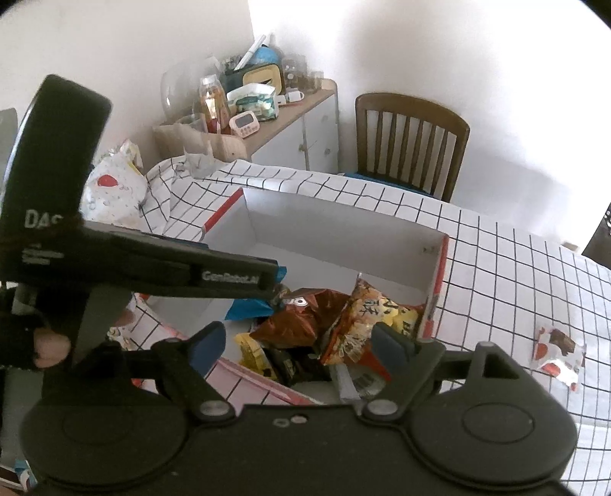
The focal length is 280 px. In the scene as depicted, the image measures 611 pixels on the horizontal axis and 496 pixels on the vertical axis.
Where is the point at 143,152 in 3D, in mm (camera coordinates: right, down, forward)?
(-458, -317, 697)

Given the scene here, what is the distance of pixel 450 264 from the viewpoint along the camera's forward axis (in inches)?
14.91

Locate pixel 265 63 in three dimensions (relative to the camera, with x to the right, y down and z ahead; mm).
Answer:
(-121, -684, 808)

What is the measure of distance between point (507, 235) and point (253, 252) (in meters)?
0.438

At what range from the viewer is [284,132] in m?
0.729

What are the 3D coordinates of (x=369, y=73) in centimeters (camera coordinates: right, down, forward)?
(25.3, -68.6, 85.7)

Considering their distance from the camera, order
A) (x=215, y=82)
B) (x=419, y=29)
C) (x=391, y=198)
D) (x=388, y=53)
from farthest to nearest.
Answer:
1. (x=388, y=53)
2. (x=419, y=29)
3. (x=215, y=82)
4. (x=391, y=198)

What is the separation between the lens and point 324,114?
3.009ft

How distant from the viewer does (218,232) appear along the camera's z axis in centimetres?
34.9

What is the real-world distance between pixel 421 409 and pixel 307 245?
1.137 ft

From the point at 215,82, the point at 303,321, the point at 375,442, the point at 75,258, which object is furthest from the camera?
the point at 215,82

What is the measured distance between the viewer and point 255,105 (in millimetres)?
698

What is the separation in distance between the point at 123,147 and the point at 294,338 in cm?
66.8

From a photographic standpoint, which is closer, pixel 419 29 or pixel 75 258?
pixel 75 258

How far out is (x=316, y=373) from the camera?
27.2 centimetres

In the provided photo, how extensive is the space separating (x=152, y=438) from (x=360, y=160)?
119.6 cm

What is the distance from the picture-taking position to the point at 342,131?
108.2 centimetres

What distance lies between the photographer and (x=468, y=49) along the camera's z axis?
2.010ft

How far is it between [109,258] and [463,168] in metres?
1.172

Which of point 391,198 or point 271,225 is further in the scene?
point 391,198

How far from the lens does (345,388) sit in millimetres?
249

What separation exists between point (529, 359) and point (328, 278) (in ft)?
0.999
